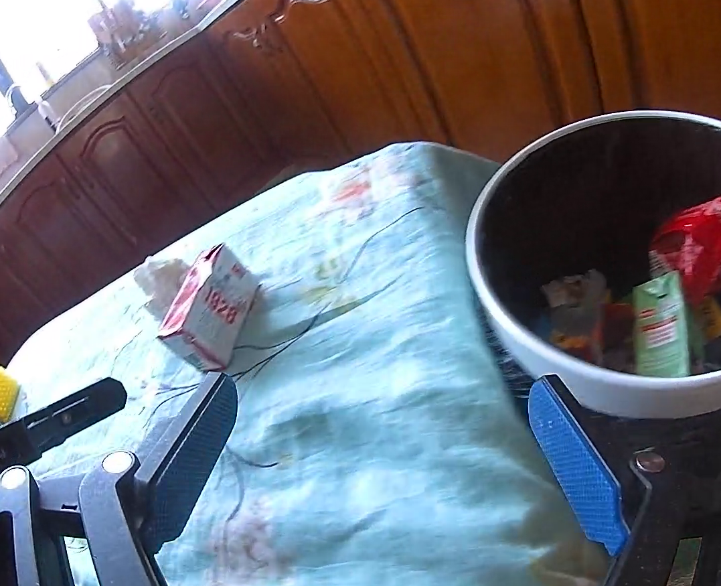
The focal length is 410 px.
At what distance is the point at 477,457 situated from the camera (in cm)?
15.5

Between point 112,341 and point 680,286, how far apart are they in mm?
511

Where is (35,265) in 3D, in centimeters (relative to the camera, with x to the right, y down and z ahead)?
(-125.5, -7.8, 122.3)

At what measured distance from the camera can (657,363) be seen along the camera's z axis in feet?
0.558

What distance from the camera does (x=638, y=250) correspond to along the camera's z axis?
26.2 cm

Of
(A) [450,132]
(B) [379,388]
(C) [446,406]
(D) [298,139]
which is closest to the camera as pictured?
(C) [446,406]

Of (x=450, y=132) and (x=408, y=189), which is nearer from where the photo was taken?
(x=408, y=189)

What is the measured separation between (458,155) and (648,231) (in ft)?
0.641

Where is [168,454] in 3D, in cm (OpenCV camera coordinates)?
(-4.3, 3.6, 8.0)

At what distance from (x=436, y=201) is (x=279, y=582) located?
26.3 cm

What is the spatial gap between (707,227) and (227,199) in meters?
1.649

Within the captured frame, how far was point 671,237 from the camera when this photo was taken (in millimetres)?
207

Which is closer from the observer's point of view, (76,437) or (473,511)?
(473,511)

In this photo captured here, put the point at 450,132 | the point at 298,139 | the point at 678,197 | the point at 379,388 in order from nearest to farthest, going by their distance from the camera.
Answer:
the point at 379,388, the point at 678,197, the point at 450,132, the point at 298,139

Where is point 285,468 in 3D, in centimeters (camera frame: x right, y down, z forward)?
(-3.9, 9.0, 19.6)

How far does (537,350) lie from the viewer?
0.496ft

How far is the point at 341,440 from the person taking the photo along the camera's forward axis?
7.52 inches

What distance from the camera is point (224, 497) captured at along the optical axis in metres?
0.200

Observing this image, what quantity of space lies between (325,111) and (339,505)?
1184 millimetres

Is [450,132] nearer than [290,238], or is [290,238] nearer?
[290,238]

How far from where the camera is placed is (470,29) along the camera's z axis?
0.599 metres

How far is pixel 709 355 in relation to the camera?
0.182m

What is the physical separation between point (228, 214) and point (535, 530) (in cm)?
43.1
